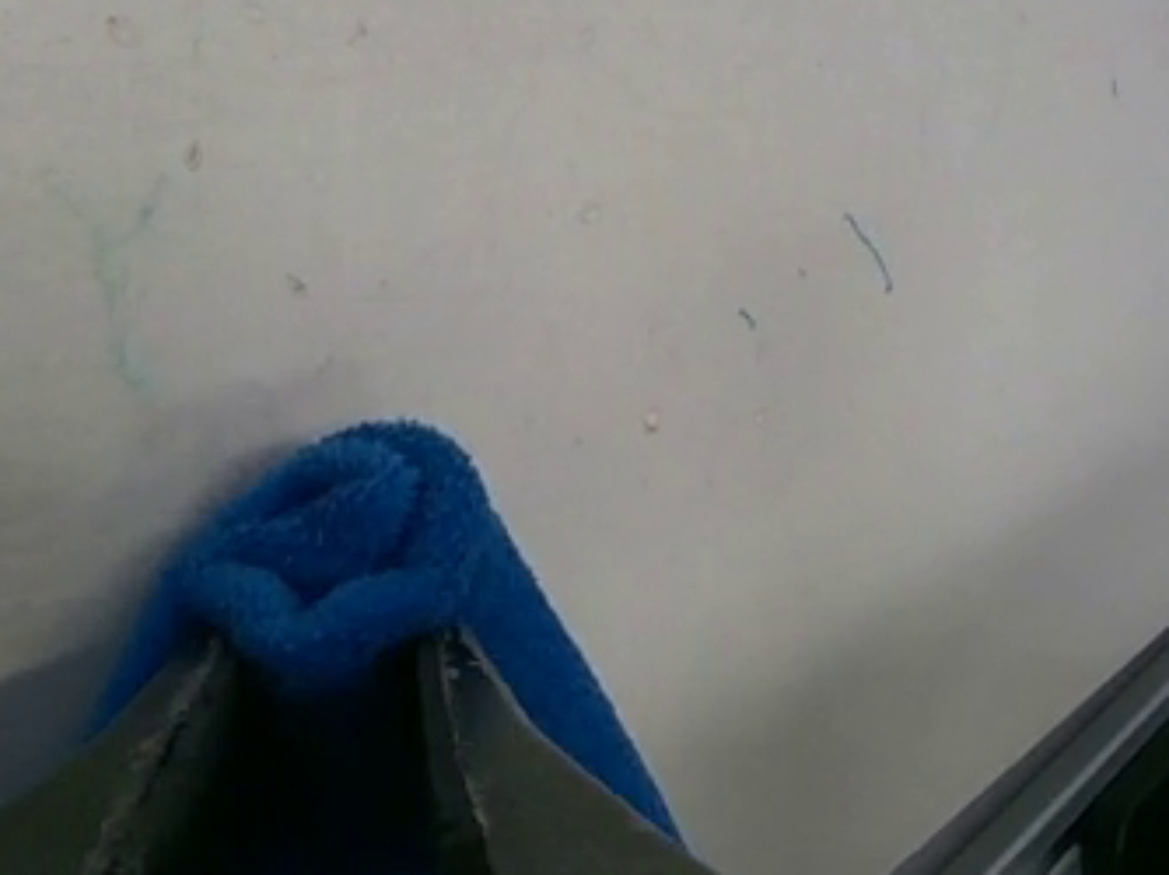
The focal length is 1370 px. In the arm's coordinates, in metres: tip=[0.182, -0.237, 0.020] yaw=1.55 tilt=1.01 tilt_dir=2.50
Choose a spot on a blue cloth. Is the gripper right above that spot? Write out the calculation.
Blue cloth: pixel (369, 544)
Spot straight below the gripper: (335, 639)
Error right in the picture ≈ 0.003 m
Error up in the picture ≈ 0.011 m
Picture right, in the arm's axes = (cos(yaw), sin(yaw)) = (cos(1.55), sin(1.55)) = (0.021, 1.000)
Picture up, in the arm's axes = (-sin(yaw), cos(yaw)) = (-1.000, 0.021)
Move = error right × picture right + error up × picture up = 0.003 × (0.021, 1.000) + 0.011 × (-1.000, 0.021) = (-0.011, 0.003) m
Target = tip + move = (0.182, -0.237) + (-0.011, 0.003) = (0.171, -0.234) m
Length of the move = √((-0.011)² + 0.003²) = 0.011 m
Lined up (within 0.02 m)? 0.011 < 0.02, so yes
